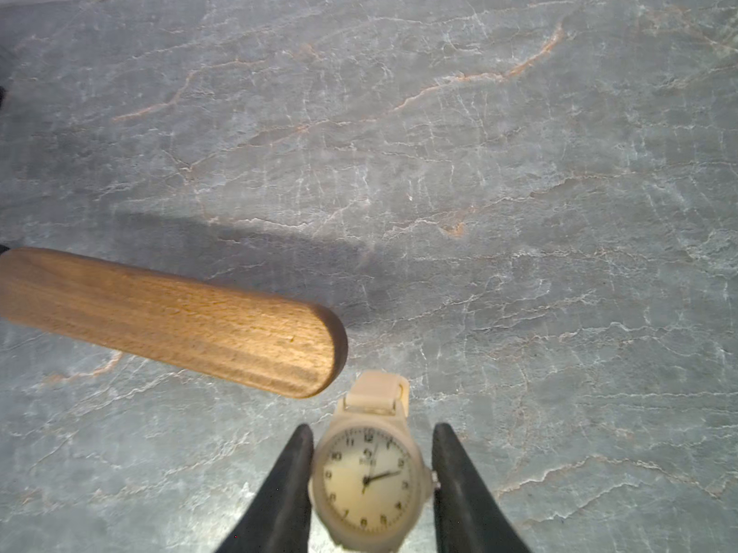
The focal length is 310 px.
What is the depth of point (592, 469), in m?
0.20
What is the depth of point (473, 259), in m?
0.25
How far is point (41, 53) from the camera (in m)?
0.41
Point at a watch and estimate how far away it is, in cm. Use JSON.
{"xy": [371, 473], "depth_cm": 7.5}
